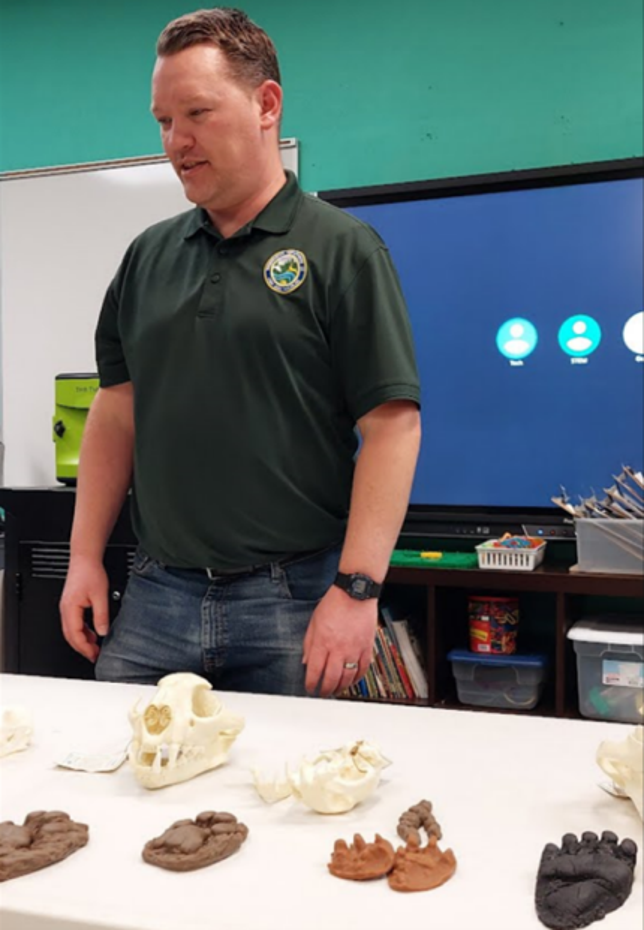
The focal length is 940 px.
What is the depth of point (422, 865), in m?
0.612
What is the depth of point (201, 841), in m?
0.649
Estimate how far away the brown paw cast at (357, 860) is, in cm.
62.0
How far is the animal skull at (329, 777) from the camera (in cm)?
73.4
